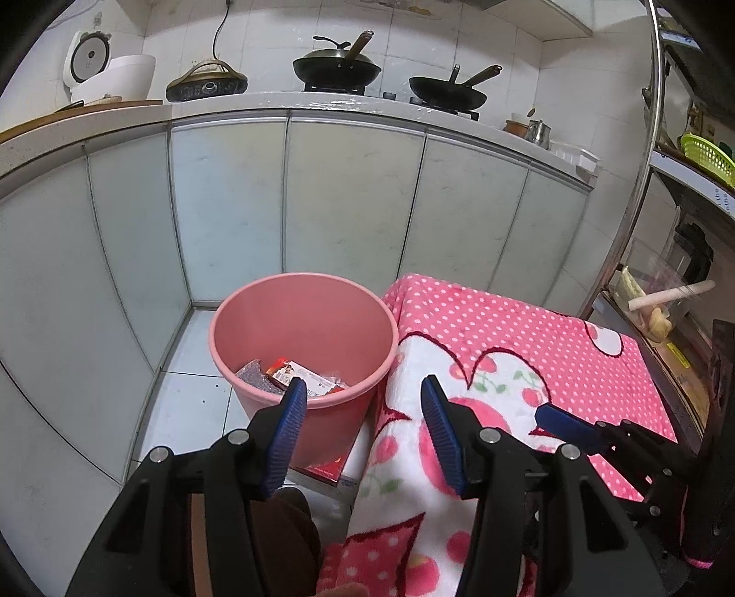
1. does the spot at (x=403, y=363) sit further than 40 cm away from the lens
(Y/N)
N.
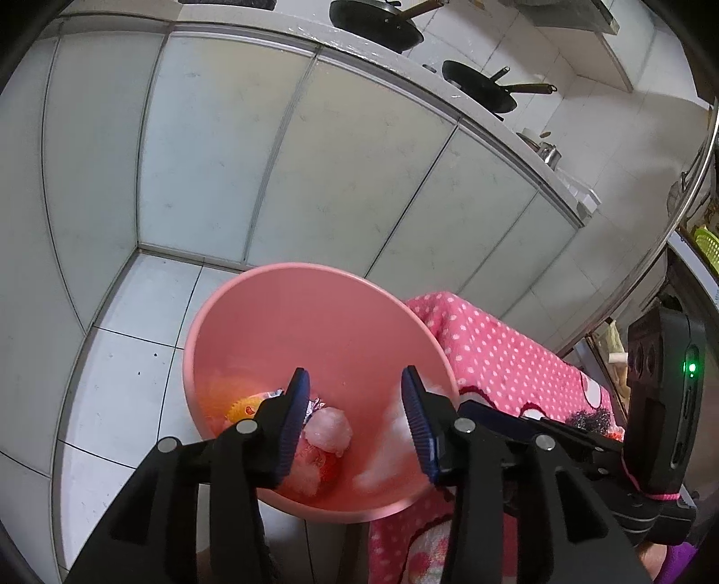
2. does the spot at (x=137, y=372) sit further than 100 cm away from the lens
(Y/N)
N.
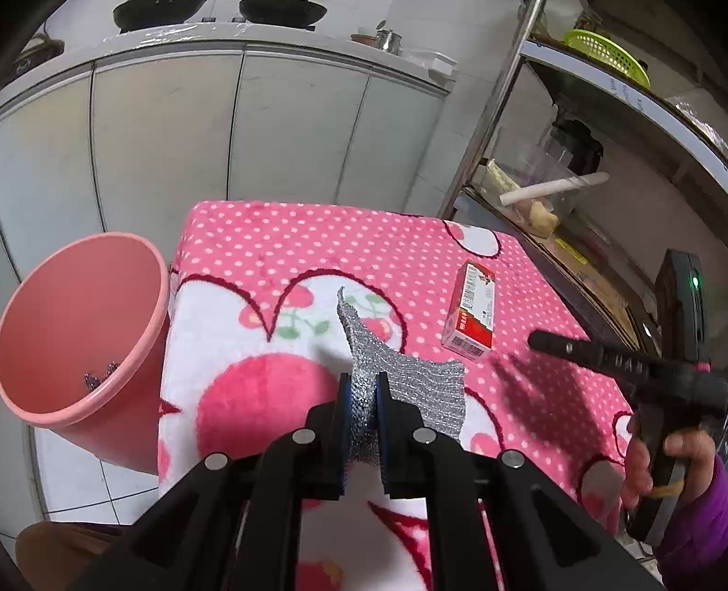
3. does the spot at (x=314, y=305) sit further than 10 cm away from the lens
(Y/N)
Y.
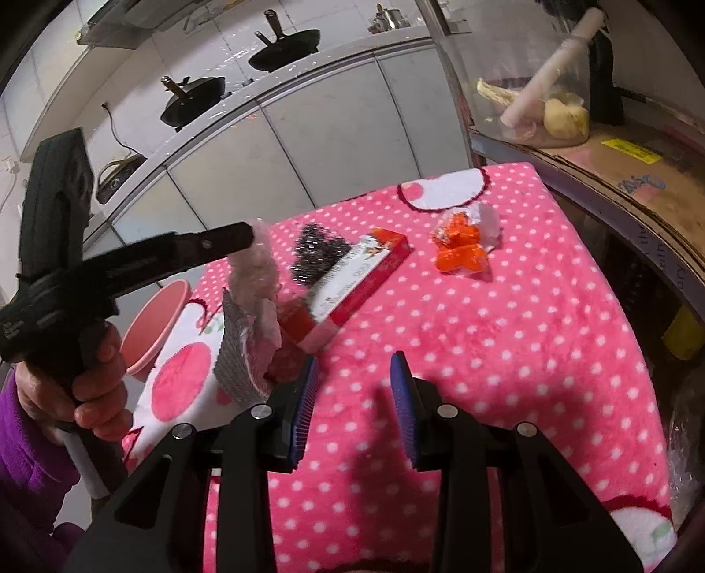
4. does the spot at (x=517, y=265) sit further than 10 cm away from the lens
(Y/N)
Y.
